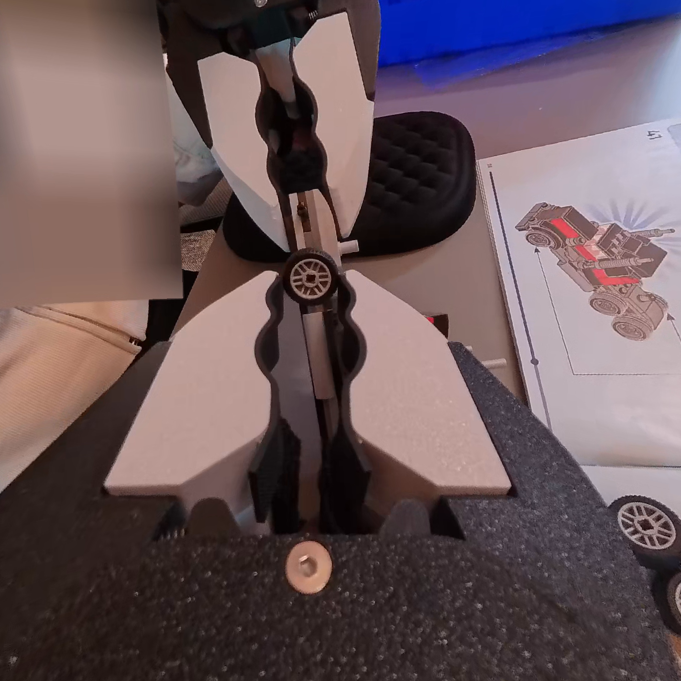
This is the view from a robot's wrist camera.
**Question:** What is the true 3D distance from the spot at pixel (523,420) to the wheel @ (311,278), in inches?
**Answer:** 3.3 inches

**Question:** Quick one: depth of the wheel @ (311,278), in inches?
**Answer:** 5.5 inches

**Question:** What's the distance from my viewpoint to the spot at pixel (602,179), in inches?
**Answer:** 8.9 inches

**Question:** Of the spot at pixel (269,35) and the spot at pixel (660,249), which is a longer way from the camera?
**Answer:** The spot at pixel (660,249)

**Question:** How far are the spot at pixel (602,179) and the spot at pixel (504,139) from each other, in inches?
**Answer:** 2.8 inches

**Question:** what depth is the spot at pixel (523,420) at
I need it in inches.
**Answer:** 3.2 inches

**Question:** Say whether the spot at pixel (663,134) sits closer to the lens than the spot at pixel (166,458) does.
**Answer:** No

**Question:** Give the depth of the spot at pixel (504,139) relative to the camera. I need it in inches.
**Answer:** 10.4 inches

